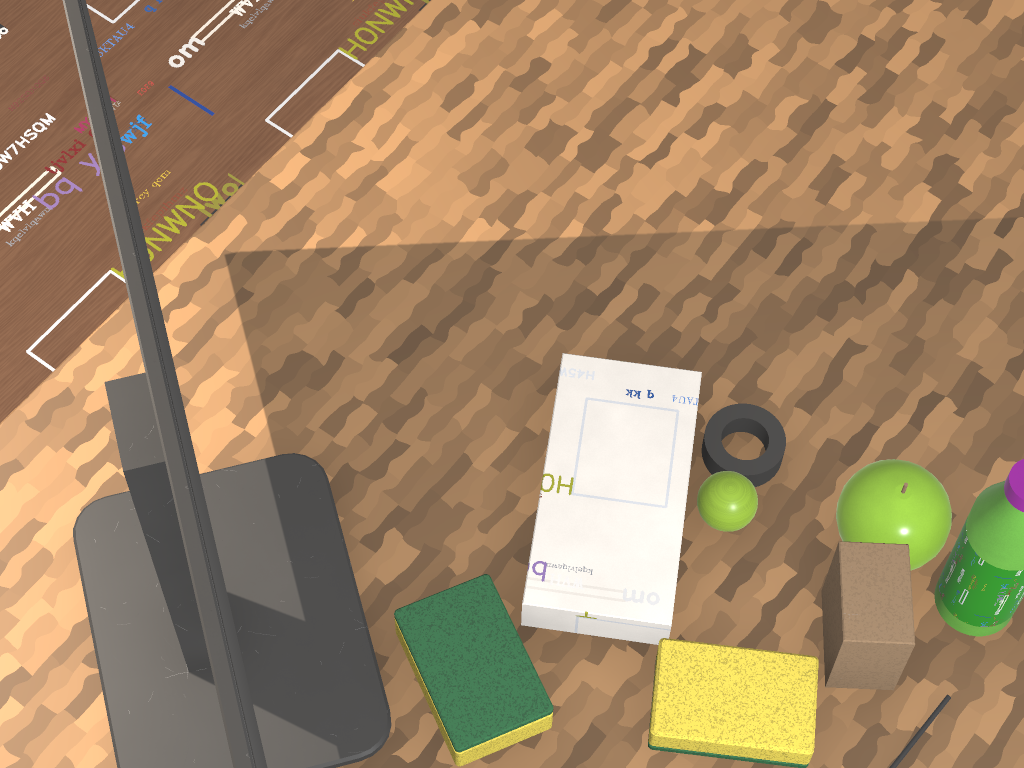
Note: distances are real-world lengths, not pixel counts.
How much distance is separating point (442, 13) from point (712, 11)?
208mm

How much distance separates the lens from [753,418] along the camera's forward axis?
135.4cm

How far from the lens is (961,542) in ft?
4.058

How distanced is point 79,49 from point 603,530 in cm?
49.2

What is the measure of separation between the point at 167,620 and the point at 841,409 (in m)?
0.474

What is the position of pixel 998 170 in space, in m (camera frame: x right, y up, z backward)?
(0.358, 0.157, -1.485)

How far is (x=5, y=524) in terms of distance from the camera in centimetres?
132.9

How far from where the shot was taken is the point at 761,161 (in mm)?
1486

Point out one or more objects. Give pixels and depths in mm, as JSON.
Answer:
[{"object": "sponge", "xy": [473, 669], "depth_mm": 1247}]

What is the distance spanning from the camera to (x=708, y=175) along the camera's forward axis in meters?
1.479

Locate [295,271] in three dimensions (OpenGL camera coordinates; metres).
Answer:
(-0.153, 0.080, -1.432)

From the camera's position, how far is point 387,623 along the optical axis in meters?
1.297

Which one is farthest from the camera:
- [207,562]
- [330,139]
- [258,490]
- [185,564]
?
[330,139]

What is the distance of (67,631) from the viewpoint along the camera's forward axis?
4.235ft

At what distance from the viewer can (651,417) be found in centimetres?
133.6

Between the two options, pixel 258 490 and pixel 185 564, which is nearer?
pixel 185 564

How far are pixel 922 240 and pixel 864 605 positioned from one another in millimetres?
339

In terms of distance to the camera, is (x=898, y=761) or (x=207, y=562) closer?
(x=207, y=562)
